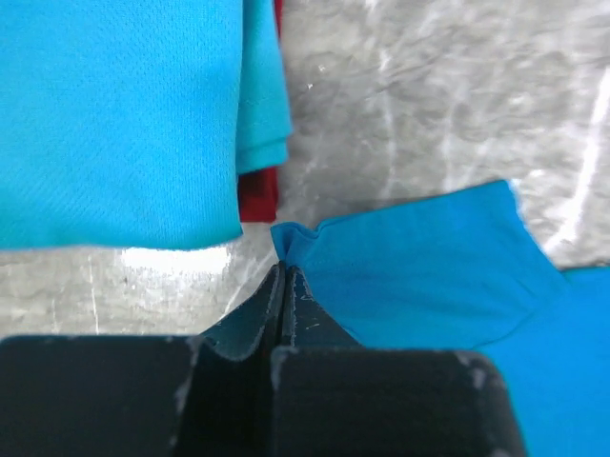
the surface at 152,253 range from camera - 21.0 centimeters
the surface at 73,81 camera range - 11.5 centimeters
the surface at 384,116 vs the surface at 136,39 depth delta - 8.6 centimeters
